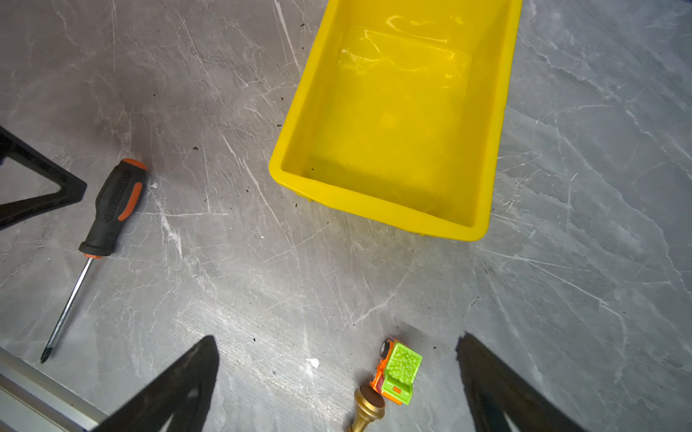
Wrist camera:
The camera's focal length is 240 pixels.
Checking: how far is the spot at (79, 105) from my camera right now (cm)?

29.4 centimeters

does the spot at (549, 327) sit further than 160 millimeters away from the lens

yes

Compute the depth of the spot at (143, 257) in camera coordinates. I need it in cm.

25.9 centimeters

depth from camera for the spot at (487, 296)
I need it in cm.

25.0 centimeters

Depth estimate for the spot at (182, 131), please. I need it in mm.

287 millimeters

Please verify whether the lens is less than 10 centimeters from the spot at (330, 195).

no

